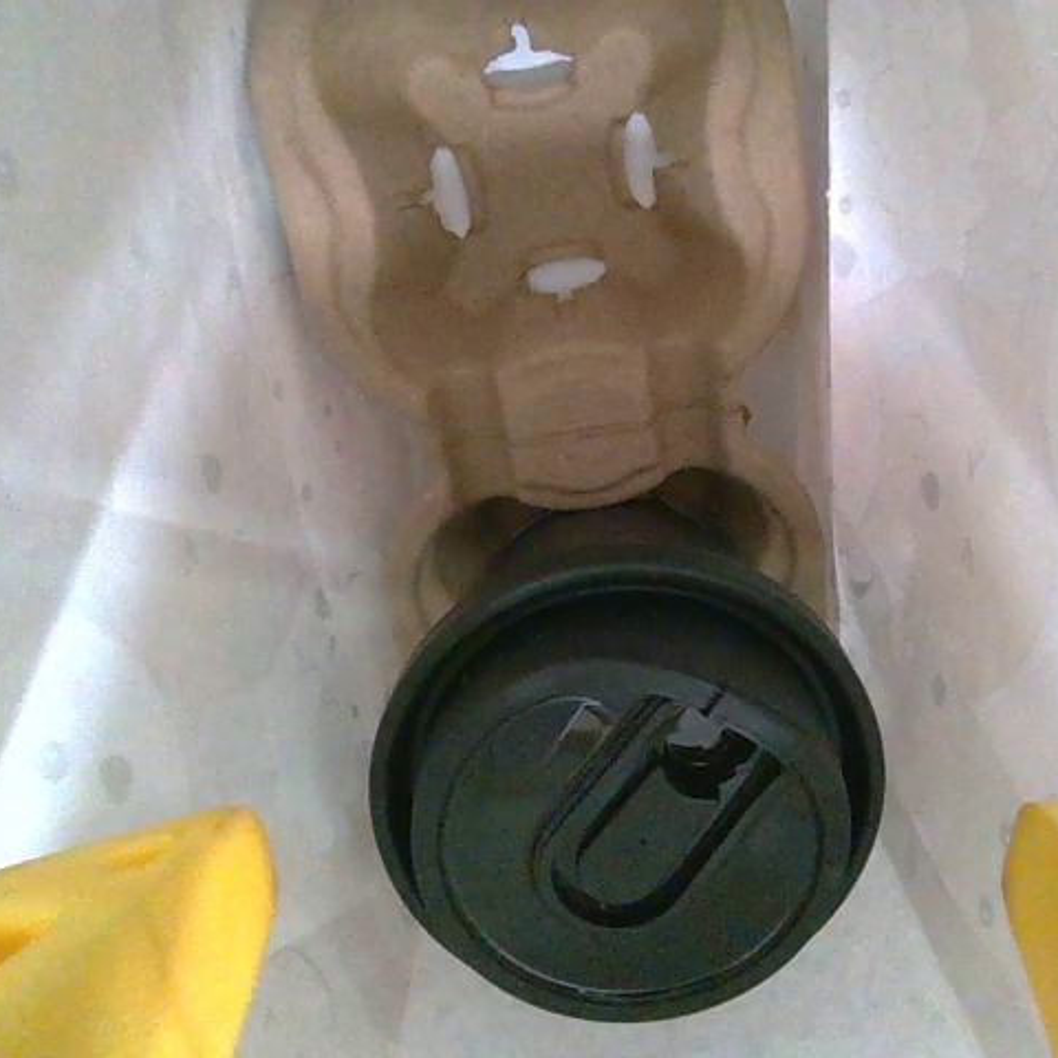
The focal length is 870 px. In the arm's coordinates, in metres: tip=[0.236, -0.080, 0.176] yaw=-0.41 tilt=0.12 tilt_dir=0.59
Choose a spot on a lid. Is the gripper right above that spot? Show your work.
Lid: pixel (470, 730)
Where the gripper would land: (622, 699)
Gap right in the picture ≈ -0.022 m
Gap up in the picture ≈ -0.004 m
Picture right, in the arm's axes = (cos(yaw), sin(yaw)) = (cos(-0.41), sin(-0.41)) = (0.917, -0.399)
Picture up, in the arm's axes = (-sin(yaw), cos(yaw)) = (0.399, 0.917)
Move = gap right × picture right + gap up × picture up = -0.022 × (0.917, -0.399) + (-0.004) × (0.399, 0.917) = (-0.022, 0.005) m
New position = tip + move = (0.236, -0.080) + (-0.022, 0.005) = (0.214, -0.075) m
Distance to move = √((-0.022)² + 0.005²) = 0.023 m
Lined up (within 0.02 m)? 0.023 ≥ 0.02, so no
